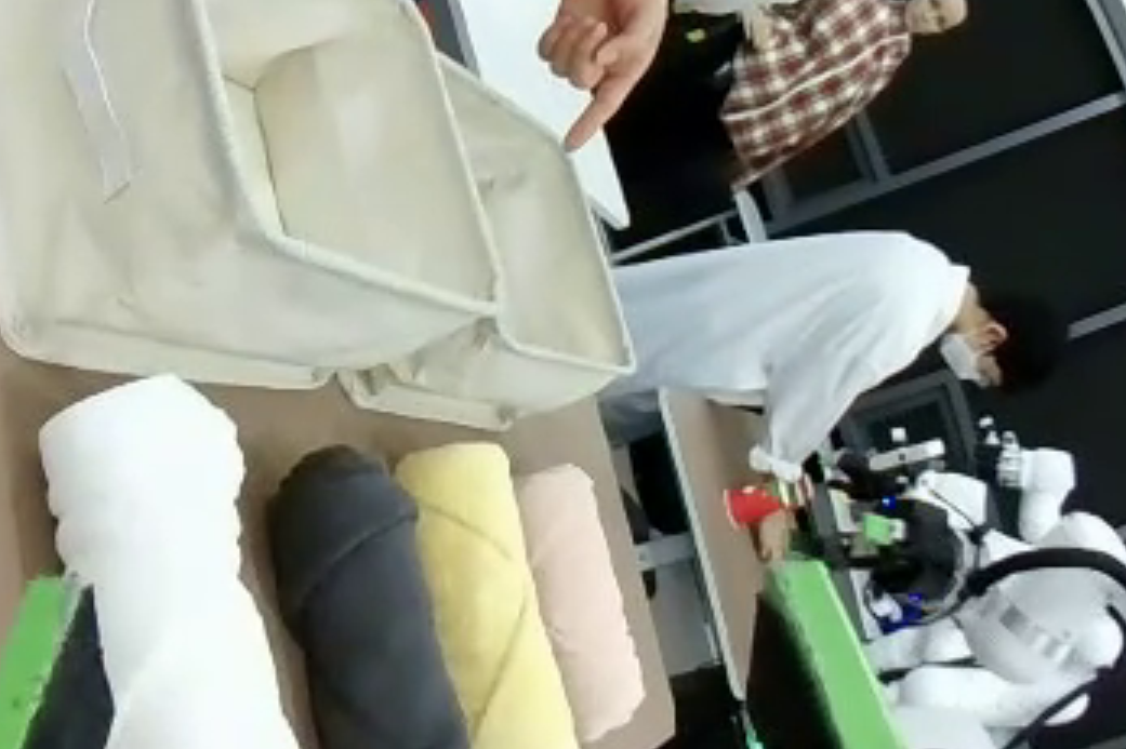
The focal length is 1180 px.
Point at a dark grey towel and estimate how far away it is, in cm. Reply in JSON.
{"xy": [355, 594], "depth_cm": 58.6}
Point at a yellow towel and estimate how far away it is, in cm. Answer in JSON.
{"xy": [468, 530], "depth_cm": 73.4}
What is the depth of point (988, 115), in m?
4.30
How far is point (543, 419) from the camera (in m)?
1.10
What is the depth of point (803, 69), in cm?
328.6
